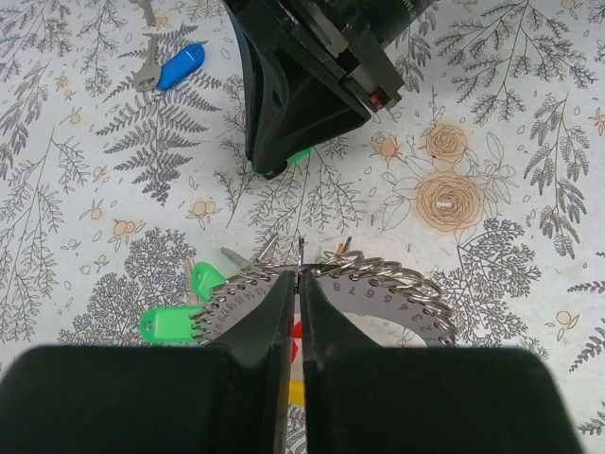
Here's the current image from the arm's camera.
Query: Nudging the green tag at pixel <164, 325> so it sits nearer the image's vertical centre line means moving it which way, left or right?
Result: right
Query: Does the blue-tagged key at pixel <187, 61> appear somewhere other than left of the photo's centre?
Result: no
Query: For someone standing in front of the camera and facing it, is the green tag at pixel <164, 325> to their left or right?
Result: right
